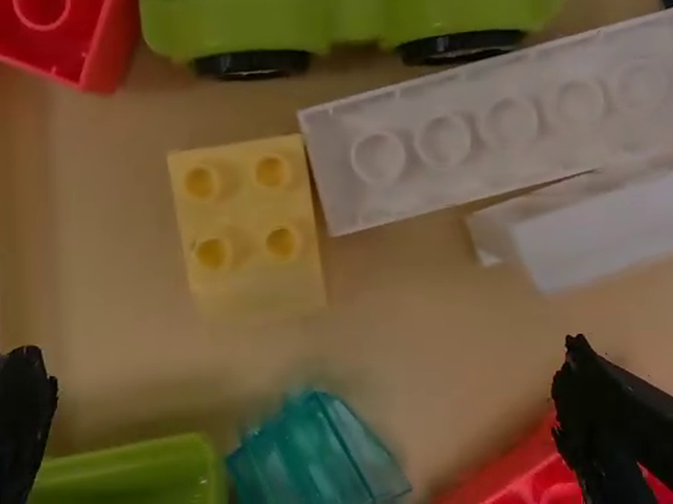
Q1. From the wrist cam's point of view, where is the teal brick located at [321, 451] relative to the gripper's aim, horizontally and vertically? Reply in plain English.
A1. Shift it 6mm to the right and 53mm down.

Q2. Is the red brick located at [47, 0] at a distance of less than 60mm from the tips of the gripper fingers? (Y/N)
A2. N

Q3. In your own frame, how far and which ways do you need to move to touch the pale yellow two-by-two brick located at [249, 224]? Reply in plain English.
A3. That's 12mm to the left, 13mm up and 35mm forward.

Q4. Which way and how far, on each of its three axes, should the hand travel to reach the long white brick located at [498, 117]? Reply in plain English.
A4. 48mm to the right, 33mm up and 51mm forward, relative to the hand.

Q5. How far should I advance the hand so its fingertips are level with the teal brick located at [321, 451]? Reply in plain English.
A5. 24mm from the fingertips.

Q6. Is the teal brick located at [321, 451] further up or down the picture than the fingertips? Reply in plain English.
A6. The teal brick located at [321, 451] is further down in the picture.

